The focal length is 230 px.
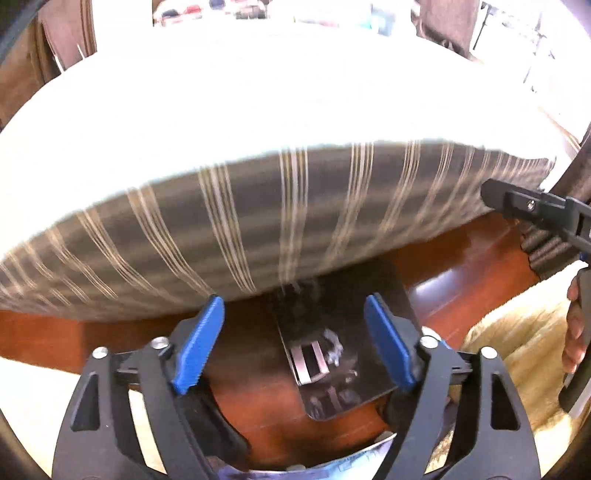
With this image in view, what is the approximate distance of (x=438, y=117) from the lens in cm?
11.2

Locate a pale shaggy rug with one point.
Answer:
(517, 350)

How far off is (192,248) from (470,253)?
2.753 feet

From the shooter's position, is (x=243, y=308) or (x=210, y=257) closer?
(x=210, y=257)

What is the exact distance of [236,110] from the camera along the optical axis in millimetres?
85

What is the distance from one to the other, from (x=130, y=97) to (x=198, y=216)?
73mm

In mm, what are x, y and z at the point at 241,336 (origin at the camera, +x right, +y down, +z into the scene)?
(-123, 222, 470)

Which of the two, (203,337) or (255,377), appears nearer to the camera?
(203,337)

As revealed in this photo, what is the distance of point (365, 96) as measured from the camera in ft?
0.32

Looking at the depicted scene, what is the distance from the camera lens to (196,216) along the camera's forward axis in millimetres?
109

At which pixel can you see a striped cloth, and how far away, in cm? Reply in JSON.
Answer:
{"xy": [258, 229], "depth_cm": 13.4}

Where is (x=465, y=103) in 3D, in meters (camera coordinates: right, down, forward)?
(0.134, -0.106, 0.118)

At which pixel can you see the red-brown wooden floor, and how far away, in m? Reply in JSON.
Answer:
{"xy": [461, 277], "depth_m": 0.584}

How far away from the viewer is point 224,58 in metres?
0.08

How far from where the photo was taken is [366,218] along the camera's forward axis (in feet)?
0.53

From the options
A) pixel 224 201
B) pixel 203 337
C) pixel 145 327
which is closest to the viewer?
pixel 203 337

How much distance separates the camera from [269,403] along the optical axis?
1.353 feet

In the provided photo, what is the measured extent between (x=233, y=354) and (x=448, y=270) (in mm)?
649

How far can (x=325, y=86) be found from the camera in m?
0.09

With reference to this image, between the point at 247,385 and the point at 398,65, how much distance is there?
0.57m
